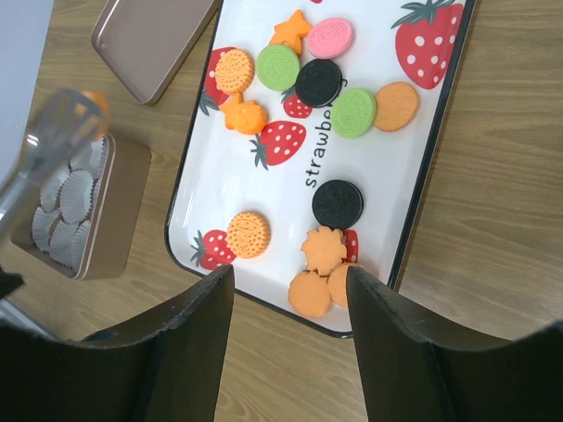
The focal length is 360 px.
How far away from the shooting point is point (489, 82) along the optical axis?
0.284 meters

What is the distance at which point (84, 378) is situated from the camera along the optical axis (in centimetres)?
4.9

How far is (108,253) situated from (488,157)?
42.5 centimetres

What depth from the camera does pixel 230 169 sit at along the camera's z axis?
40.1 centimetres

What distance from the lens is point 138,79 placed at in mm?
496

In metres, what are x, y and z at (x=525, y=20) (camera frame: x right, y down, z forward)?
(0.189, -0.147, 0.276)

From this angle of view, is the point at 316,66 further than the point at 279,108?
No

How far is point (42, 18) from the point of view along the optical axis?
655mm

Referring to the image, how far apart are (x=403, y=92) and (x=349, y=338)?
221 millimetres

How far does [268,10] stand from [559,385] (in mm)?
426

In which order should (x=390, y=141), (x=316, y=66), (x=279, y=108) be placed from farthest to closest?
(x=279, y=108), (x=316, y=66), (x=390, y=141)

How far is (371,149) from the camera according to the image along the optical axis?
0.324 meters

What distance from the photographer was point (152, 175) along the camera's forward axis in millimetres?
467

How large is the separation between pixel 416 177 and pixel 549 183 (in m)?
0.093

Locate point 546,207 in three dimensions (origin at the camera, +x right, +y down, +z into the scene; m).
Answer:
(0.195, -0.003, 0.259)

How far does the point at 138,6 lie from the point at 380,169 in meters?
0.422

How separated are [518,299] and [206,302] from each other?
0.843ft

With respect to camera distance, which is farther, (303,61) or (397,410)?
(303,61)

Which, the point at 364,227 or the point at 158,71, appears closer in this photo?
the point at 364,227

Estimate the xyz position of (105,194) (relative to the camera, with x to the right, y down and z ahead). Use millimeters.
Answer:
(-206, -19, 427)

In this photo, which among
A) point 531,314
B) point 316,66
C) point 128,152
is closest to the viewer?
point 531,314

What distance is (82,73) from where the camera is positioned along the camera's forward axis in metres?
0.564

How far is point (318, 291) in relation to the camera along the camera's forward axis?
322 millimetres
